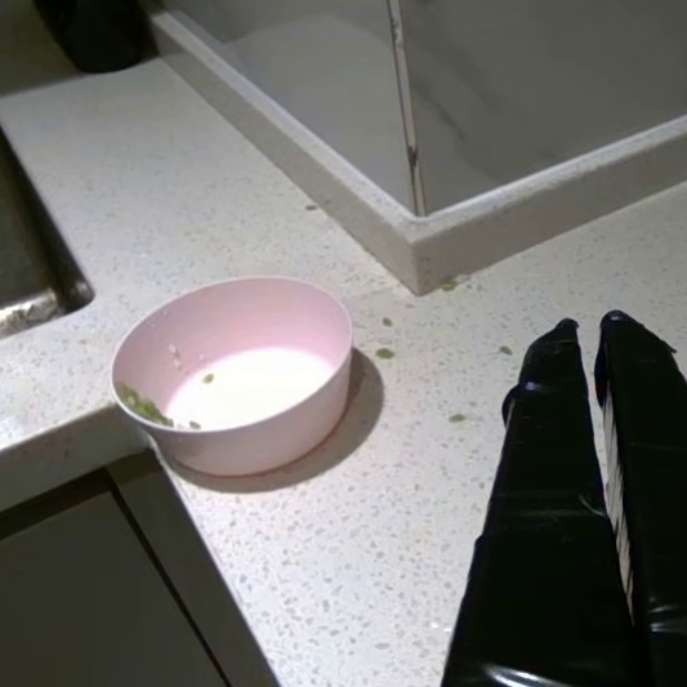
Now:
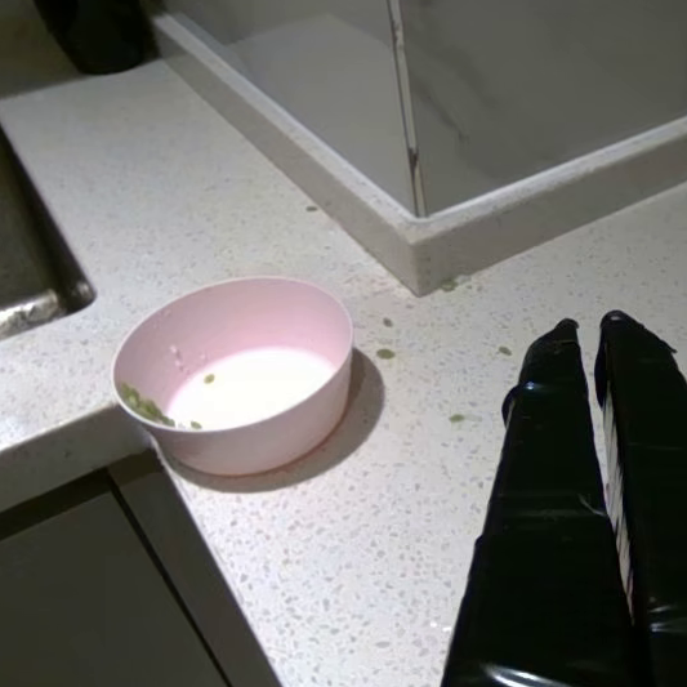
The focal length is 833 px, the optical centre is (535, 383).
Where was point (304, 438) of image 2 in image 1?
[303, 439]
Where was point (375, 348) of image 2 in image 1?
[375, 348]
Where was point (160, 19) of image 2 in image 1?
[158, 18]
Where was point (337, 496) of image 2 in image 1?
[336, 497]
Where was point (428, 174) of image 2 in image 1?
[427, 173]
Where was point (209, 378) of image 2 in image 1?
[208, 378]
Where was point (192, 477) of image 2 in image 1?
[191, 477]
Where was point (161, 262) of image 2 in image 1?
[160, 261]
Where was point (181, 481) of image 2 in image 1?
[179, 481]
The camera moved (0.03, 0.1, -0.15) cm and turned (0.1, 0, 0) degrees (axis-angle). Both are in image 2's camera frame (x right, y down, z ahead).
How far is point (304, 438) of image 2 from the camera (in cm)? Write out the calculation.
In image 1: (303, 439)
Lens distortion: small
Without the rotation = (303, 439) rotated by (-0.1, 0, 0) degrees = (303, 440)
Disparity in y = 440 - 438 = 2 px, too small to triangulate
Depth ~ 41.5 cm
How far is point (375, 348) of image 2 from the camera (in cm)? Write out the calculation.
In image 1: (375, 348)
Lens distortion: small
Without the rotation = (375, 348) rotated by (-0.1, 0, 0) degrees = (375, 349)
Disparity in y = 349 - 348 = 1 px, too small to triangulate
Depth ~ 48.9 cm
